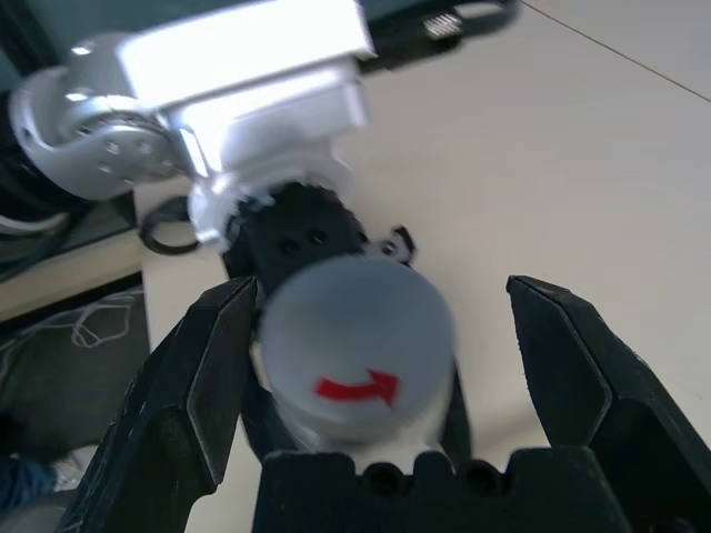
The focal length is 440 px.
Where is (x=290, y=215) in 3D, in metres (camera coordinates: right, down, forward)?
(-0.022, -0.019, 0.165)

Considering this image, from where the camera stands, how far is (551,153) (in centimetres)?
38.6

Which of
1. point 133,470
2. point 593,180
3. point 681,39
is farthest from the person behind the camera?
point 681,39

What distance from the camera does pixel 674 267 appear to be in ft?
0.954

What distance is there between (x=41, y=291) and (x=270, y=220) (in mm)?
1204

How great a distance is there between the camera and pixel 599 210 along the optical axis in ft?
1.094

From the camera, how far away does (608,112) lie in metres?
0.421

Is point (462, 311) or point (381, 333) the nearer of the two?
point (381, 333)

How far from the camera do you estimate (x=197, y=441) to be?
0.247 feet

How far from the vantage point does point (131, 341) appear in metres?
1.080

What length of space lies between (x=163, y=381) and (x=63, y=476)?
1053 mm

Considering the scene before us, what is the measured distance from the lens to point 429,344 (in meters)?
0.110

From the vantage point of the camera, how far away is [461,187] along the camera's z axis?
36.7 cm

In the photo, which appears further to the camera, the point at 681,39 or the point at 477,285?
the point at 681,39

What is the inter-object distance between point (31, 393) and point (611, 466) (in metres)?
1.254

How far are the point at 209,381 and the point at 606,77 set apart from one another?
1.760ft

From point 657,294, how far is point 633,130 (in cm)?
19.7

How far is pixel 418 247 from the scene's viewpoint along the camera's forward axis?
12.81 inches

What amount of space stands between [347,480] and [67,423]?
113.9 centimetres

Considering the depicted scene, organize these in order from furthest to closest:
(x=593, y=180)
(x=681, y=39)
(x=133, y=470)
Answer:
(x=681, y=39), (x=593, y=180), (x=133, y=470)

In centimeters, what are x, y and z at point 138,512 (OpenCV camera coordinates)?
(-3.1, 3.6, 6.3)

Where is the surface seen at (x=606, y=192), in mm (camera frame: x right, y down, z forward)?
(205, -59, 346)

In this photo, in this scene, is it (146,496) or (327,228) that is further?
(327,228)
